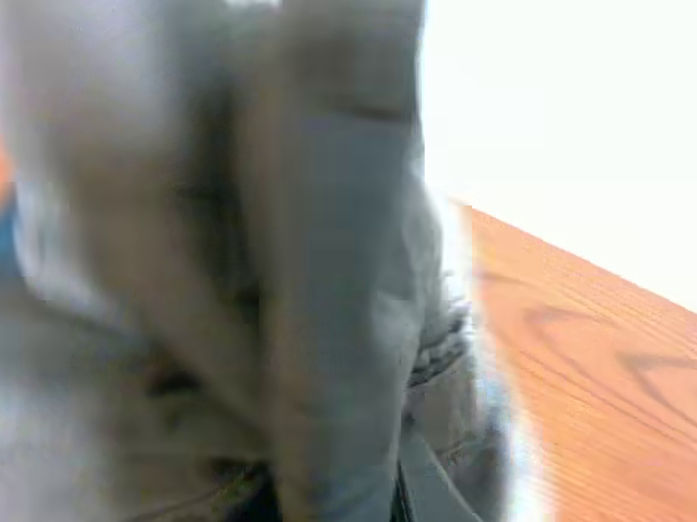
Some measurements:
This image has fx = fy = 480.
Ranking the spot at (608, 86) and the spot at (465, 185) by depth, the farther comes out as the spot at (465, 185).
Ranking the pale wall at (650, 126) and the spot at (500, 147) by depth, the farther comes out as the spot at (500, 147).
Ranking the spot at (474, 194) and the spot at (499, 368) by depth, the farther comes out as the spot at (474, 194).
